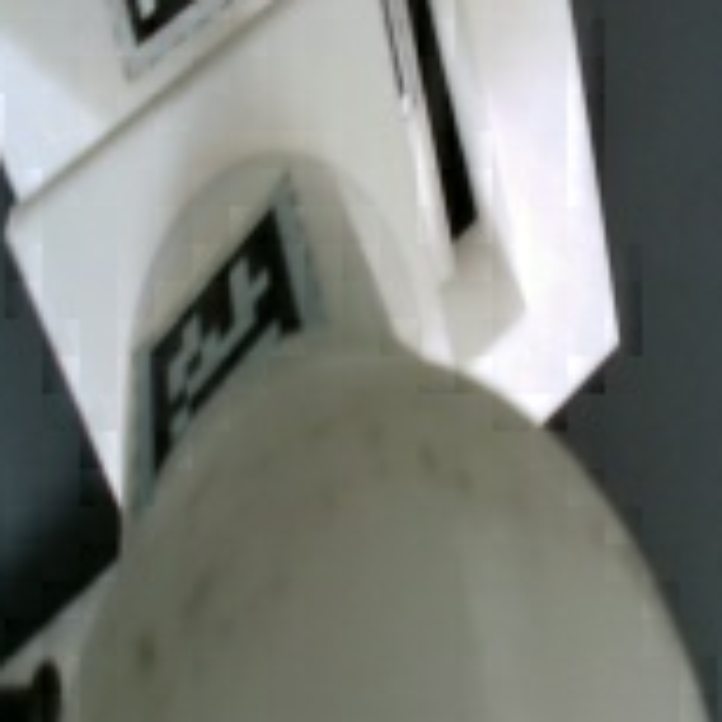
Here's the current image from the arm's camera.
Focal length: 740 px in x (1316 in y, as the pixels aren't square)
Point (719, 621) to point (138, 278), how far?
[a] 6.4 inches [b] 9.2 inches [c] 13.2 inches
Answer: [b] 9.2 inches
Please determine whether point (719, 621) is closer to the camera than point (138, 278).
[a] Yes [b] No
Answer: [b] No
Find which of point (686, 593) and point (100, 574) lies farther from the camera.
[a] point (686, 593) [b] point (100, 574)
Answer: [a] point (686, 593)
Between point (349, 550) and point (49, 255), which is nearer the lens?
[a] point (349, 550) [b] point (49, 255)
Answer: [a] point (349, 550)
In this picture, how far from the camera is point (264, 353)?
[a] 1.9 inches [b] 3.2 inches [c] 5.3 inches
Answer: [b] 3.2 inches
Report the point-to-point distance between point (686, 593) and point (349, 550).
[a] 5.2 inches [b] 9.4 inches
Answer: [b] 9.4 inches
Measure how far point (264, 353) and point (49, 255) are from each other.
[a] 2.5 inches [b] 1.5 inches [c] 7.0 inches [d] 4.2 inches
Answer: [b] 1.5 inches
